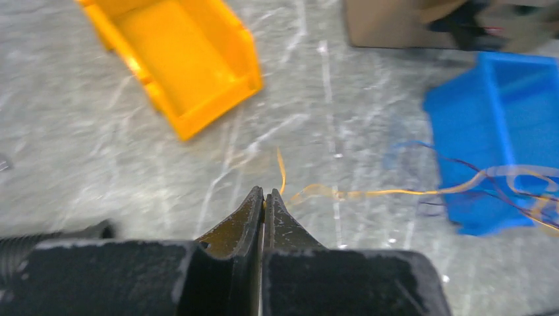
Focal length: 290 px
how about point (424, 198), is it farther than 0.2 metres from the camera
Yes
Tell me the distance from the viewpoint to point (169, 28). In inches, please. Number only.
13.9
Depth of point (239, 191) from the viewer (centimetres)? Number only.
34.8
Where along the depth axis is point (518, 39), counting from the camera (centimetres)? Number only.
48.0
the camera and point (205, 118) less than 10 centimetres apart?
No
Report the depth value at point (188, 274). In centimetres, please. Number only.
3.4
